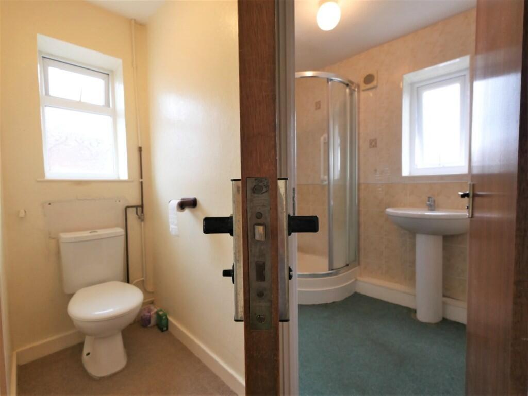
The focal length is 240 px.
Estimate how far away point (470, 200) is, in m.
1.08
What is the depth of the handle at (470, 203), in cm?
110.8
